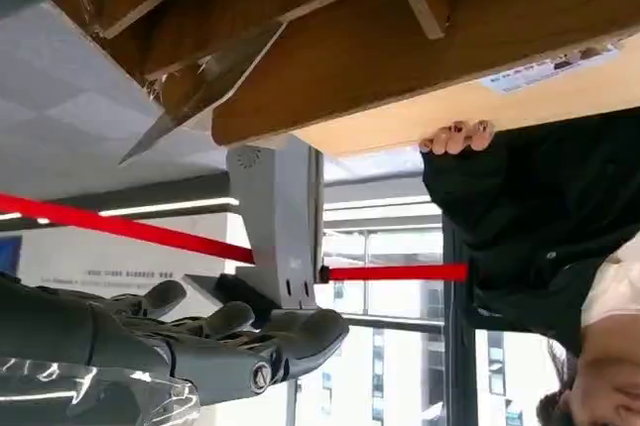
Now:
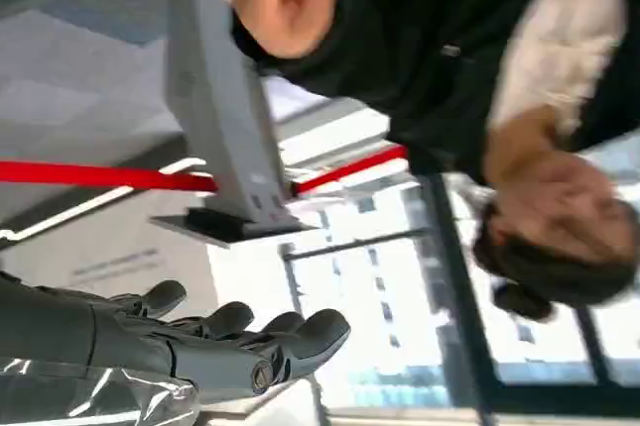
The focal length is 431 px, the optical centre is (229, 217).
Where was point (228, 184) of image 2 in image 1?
[265, 261]
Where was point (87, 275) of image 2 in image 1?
[100, 279]
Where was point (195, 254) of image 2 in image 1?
hidden
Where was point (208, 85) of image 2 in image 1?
[272, 164]
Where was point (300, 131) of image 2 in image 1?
[344, 199]
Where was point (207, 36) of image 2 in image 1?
hidden
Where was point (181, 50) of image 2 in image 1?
hidden
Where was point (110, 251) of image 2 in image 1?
[128, 262]
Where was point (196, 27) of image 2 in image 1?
hidden
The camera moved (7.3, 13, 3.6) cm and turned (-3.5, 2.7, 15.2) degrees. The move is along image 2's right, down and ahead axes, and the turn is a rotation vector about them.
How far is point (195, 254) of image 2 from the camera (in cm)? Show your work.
In image 1: hidden, so can't triangulate
Depth by eye ≈ 337.0 cm
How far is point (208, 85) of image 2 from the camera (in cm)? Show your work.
In image 1: (272, 164)
Lens distortion: small
Corrected for the turn = (272, 164) rotated by (3.5, -2.7, -15.2) degrees = (233, 131)
Disparity in y = 131 - 85 = 46 px
Pixels from centre = 131 - 217 = -86 px
Depth = (focal length * move down - pixels from centre * move ahead) / disparity = (431 * 13 - (-86) * 3.6) / 46 = (5603 - (-309.6)) / 46 = 5912.6 / 46 = 128.5 cm
